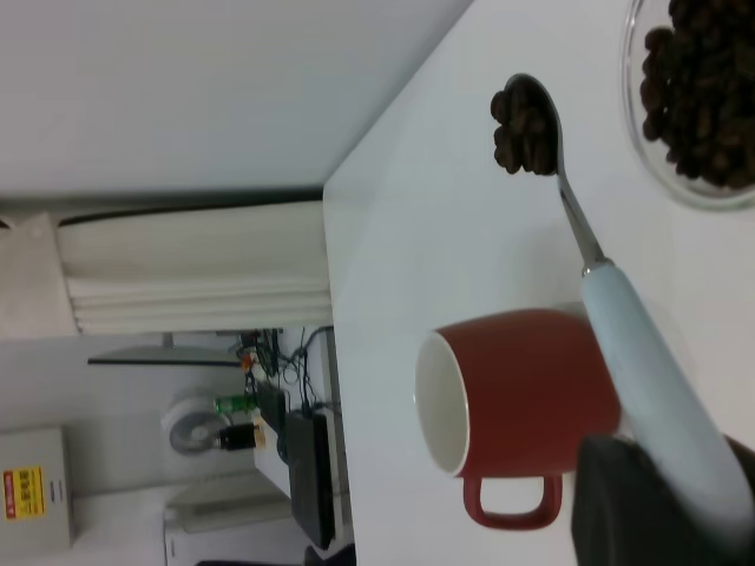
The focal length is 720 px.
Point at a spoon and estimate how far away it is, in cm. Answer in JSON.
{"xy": [696, 462], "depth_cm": 10.4}
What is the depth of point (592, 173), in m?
0.38
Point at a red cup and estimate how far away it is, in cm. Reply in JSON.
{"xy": [514, 386], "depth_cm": 35.0}
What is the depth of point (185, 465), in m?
2.88
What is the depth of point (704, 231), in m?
0.31
